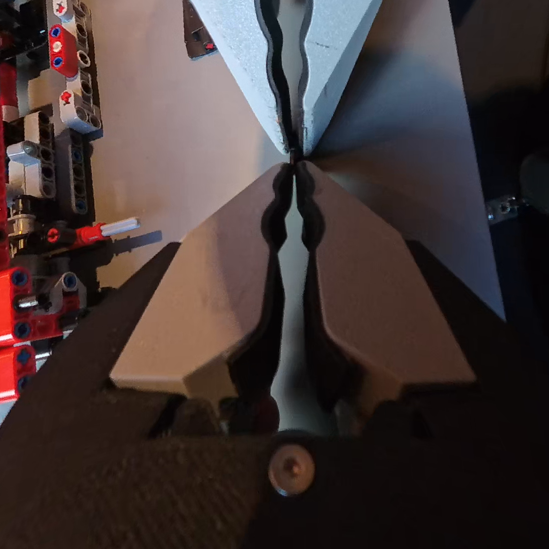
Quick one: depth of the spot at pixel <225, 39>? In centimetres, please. 11.2 cm
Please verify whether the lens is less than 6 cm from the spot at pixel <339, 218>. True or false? False
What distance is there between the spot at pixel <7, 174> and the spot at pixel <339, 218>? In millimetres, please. 153 mm
